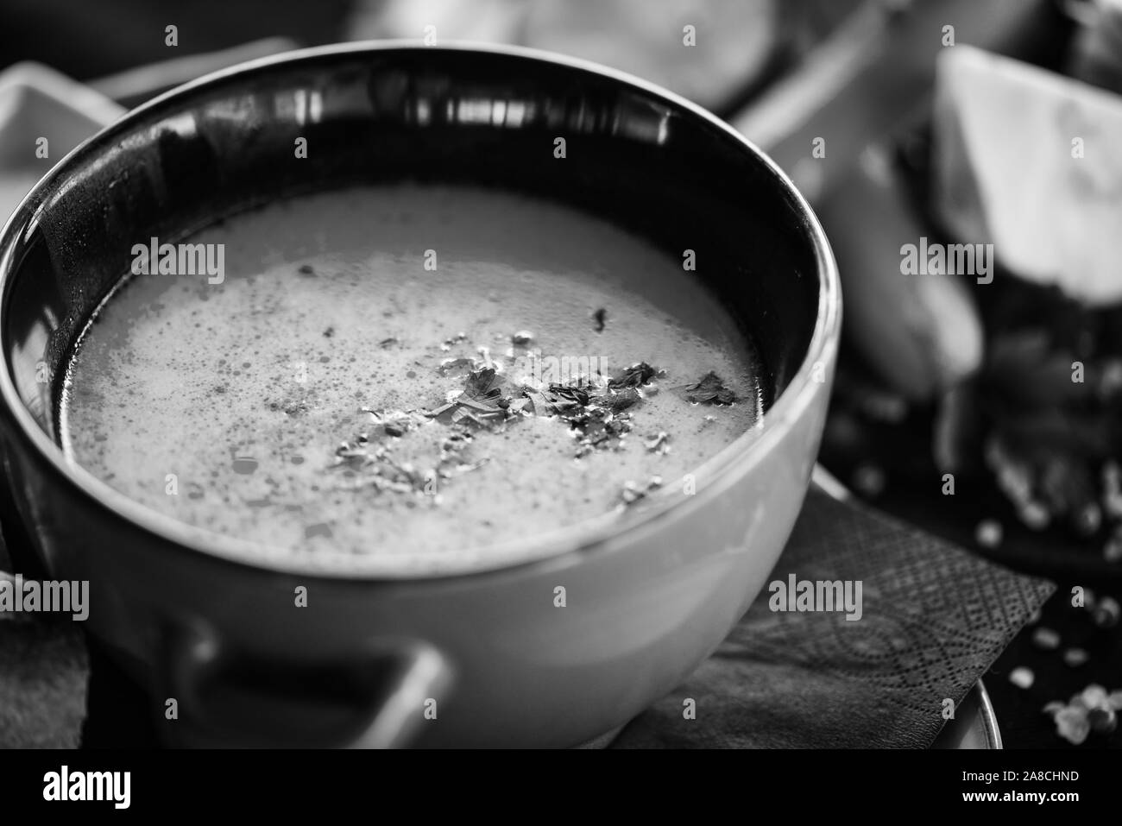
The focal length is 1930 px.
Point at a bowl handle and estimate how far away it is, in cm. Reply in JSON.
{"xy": [299, 696], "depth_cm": 24.9}
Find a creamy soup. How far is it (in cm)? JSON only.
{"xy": [407, 372], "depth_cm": 30.3}
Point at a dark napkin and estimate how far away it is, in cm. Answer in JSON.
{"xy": [851, 657], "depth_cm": 31.6}
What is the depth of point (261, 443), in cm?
28.8
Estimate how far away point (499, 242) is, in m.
0.340
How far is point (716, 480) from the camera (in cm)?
25.2
